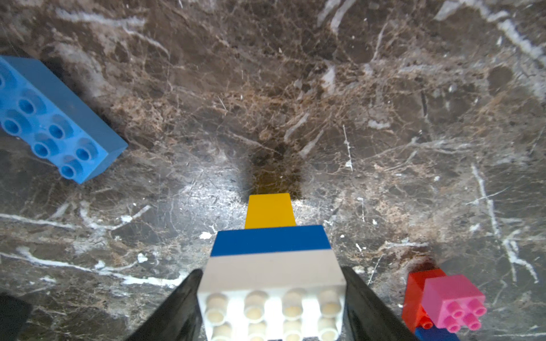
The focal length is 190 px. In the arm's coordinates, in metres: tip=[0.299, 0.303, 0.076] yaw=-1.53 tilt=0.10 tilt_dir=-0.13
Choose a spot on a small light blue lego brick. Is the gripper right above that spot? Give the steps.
Small light blue lego brick: at (88, 139)
Where the gripper would land: (273, 278)
Error right in the image ≈ -0.111 m
Error up in the image ≈ 0.056 m
Image right, in the arm's axes = (cos(yaw), sin(yaw)) = (cos(-1.53), sin(-1.53)) = (0.041, -0.999)
Image up, in the arm's axes = (-sin(yaw), cos(yaw)) = (0.999, 0.041)
Move = error right × image right + error up × image up = -0.111 × (0.041, -0.999) + 0.056 × (0.999, 0.041) = (0.051, 0.113) m
Target = tip + move = (0.299, 0.303) + (0.051, 0.113) = (0.350, 0.416) m
Length of the move = √(0.051² + 0.113²) = 0.124 m
Lined up (within 0.02 m)? 0.124 ≥ 0.02, so no
